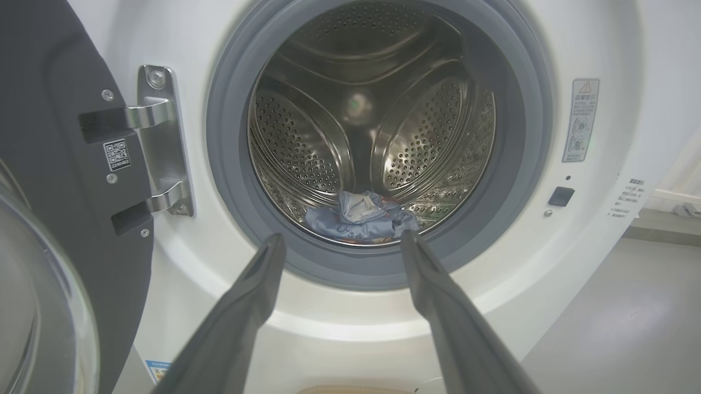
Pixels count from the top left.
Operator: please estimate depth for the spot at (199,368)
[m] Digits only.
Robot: 0.055
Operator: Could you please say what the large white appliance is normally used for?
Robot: Washing laundry
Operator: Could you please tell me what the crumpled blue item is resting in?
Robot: A washing machine drum
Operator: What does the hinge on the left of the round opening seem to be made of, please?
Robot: Metal
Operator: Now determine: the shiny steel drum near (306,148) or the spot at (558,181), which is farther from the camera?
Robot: shiny steel drum near (306,148)
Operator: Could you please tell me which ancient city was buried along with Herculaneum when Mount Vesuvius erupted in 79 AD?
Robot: Pompeii was buried along with Herculaneum in that eruption.
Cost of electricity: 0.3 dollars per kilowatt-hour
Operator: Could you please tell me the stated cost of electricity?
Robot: 0.3 dollars per kilowatt-hour
